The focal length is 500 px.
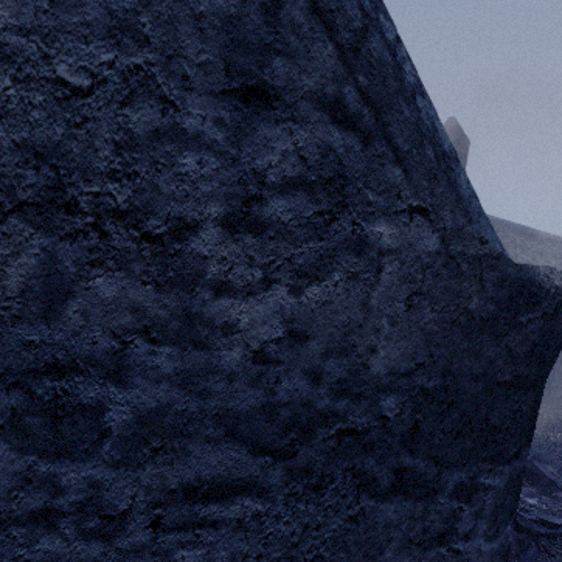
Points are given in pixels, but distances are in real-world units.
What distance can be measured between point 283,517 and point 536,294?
123 centimetres

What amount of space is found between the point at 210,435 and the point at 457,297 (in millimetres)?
923

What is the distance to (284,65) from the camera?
1368mm

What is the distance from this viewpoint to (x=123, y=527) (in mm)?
1195

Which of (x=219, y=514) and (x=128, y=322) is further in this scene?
(x=219, y=514)

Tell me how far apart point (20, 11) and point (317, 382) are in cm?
114

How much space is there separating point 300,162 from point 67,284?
2.26ft

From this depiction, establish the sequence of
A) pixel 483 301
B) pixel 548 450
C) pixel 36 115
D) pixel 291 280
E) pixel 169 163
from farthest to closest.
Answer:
pixel 548 450 > pixel 483 301 > pixel 291 280 > pixel 169 163 > pixel 36 115

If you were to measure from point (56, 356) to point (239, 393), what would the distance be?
0.49 metres

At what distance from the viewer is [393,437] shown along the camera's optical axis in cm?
160

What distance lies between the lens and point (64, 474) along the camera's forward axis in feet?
3.68

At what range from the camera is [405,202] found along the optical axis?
1.58 metres

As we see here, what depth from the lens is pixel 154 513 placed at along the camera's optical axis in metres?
1.23

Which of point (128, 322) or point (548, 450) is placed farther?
point (548, 450)

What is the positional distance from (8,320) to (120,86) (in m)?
0.59

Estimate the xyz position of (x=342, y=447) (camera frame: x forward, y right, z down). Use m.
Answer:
(1.51, 0.19, 0.52)

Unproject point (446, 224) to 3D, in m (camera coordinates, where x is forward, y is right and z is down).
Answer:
(1.66, 0.52, -0.17)

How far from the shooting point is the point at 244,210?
1.33 m

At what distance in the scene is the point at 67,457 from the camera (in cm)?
113

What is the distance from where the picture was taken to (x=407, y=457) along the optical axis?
5.38 ft

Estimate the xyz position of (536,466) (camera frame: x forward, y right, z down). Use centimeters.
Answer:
(1000, 507, 375)

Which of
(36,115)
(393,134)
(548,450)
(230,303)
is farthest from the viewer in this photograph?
(548,450)
